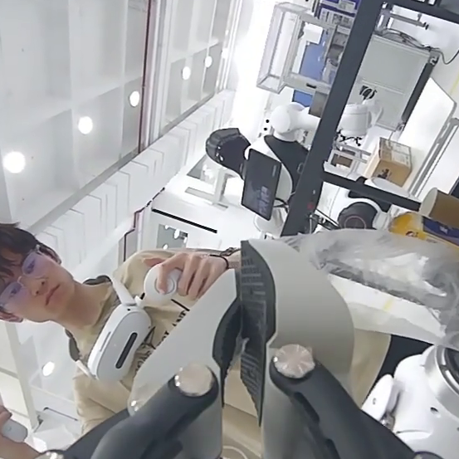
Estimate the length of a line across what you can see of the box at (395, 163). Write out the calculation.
Physical size ≈ 15.7 cm
Opposite edges: (372, 157), (412, 169)
Apparent size = √((412 - 372)² + (169 - 157)²) = 42 px
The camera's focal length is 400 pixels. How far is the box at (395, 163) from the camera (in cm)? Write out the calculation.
Distance = focal length × physical size / apparent size = 400 × 15.7 / 42 = 149.5 cm
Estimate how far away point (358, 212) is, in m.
1.270
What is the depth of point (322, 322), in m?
0.100
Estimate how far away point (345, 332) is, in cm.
10.0
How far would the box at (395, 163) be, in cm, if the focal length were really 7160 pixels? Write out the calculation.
Distance = focal length × physical size / apparent size = 7160 × 15.7 / 42 = 2676.5 cm
